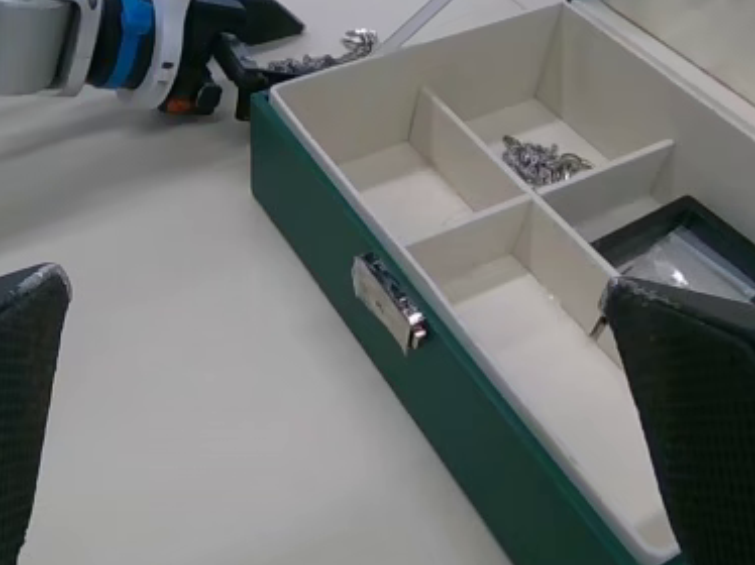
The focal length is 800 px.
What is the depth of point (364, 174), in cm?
37.5
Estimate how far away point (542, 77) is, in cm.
40.6
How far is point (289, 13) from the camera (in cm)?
45.0
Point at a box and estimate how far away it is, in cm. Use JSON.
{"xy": [729, 59], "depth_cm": 33.7}
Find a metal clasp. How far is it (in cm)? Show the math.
Location: (380, 291)
Endpoints: (355, 260), (421, 344)
Apparent size = √((421 − 355)² + (344 − 260)²) = 107 px
Physical size ≈ 3.7 cm
Depth = focal length × physical size ÷ apparent size = 800 × 3.7 ÷ 107 = 27.7 cm
